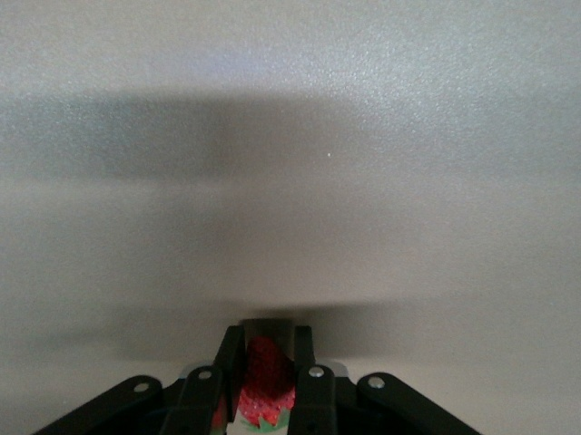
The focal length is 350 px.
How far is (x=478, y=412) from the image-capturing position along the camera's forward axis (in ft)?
0.563

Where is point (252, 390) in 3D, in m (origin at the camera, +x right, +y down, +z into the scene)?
(-0.016, 0.070, 0.142)

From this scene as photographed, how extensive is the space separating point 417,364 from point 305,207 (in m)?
0.092

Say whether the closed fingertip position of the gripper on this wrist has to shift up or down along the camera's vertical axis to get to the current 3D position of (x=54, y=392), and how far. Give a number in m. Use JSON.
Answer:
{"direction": "down", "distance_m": 0.024}

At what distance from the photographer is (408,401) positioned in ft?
0.330

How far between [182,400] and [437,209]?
0.116 meters

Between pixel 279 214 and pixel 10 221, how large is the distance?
0.365 feet

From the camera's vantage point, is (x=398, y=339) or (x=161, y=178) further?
(x=398, y=339)

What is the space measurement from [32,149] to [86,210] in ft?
0.099

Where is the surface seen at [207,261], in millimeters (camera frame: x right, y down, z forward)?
(-36, 18, 149)

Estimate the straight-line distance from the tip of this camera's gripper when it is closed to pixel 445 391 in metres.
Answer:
0.088

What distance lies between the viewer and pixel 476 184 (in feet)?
0.461

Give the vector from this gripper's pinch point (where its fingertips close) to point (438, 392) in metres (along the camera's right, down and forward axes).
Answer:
(0.081, 0.025, 0.005)

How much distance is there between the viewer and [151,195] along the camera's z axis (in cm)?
14.1

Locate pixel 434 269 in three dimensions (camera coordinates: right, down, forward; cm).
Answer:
(6.1, 2.2, 15.1)

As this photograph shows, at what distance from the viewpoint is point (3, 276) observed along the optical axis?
151 mm

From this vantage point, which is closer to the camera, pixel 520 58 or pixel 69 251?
pixel 520 58

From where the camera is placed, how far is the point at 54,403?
169 millimetres

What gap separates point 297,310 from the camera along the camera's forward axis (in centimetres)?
15.5

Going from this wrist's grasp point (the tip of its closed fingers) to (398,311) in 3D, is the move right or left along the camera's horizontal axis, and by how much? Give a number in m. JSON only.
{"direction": "right", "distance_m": 0.058}

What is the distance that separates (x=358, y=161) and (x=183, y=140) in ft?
0.223

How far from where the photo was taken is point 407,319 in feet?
0.516

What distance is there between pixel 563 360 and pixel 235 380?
15.1 cm

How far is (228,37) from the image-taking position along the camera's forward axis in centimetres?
12.4
